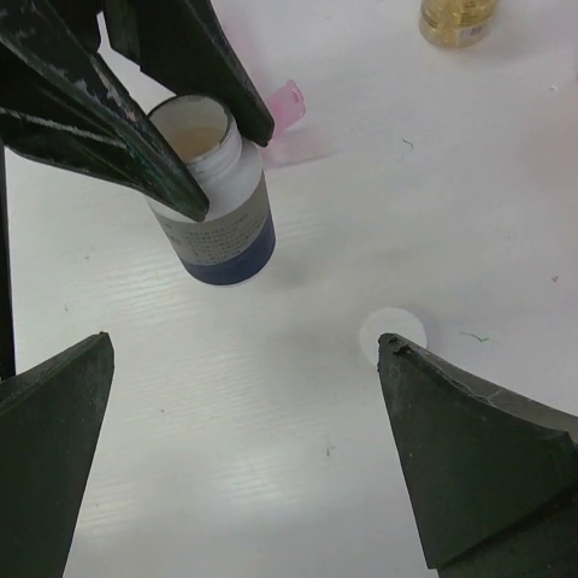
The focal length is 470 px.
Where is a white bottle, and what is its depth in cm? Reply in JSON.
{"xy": [214, 193], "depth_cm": 17.1}
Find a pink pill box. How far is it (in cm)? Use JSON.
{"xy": [289, 101], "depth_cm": 30.0}
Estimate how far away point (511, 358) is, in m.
0.273
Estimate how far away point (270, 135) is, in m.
0.181
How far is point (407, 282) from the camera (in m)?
0.295
